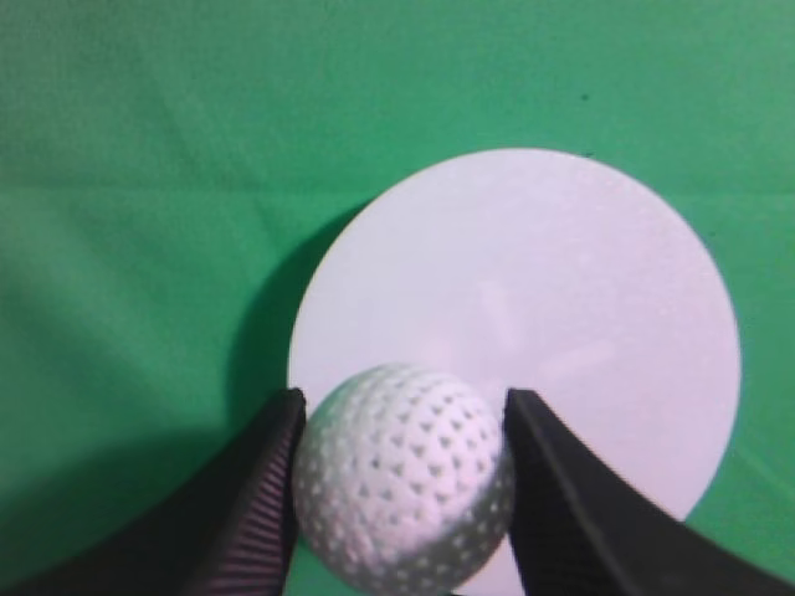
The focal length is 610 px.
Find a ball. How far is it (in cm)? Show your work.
Location: (405, 476)
Edges: (293, 479), (512, 479)
Size in pixels = 512 - 293 = 219 px
Physical size ≈ 3.5 cm
Distance from the camera = focal length · physical size / size in pixels = 610 · 3.5 / 219 = 9.7 cm
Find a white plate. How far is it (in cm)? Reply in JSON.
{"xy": [559, 298], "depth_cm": 16.5}
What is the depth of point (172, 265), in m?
0.180
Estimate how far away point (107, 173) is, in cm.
18.1
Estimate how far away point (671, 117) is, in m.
0.168
